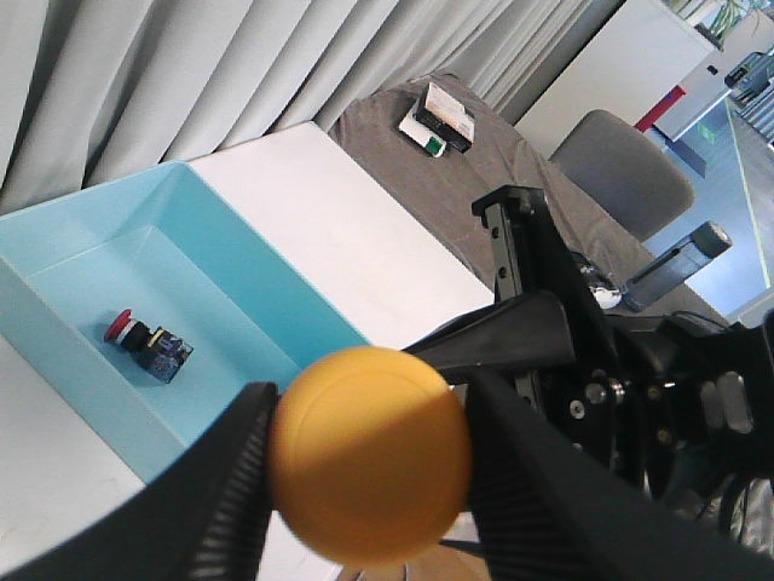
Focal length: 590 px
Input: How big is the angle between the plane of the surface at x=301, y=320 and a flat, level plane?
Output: 87 deg
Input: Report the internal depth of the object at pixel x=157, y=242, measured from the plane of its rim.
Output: 99mm
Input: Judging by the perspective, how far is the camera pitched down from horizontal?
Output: 38 deg
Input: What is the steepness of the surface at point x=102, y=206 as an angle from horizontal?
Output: 88 deg
